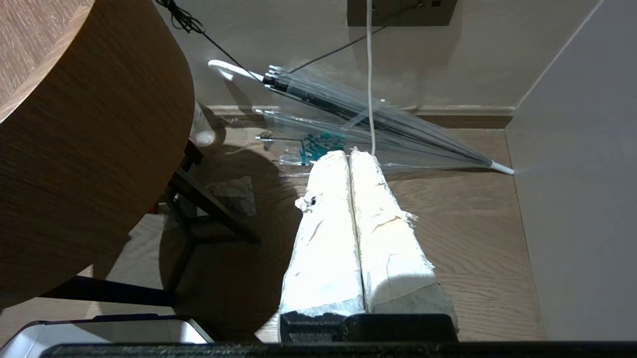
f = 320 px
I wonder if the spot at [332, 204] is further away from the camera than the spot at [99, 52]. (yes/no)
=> no
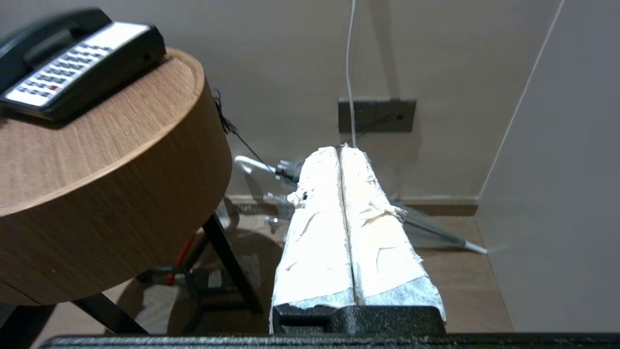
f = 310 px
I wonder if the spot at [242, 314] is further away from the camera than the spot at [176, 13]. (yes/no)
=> yes
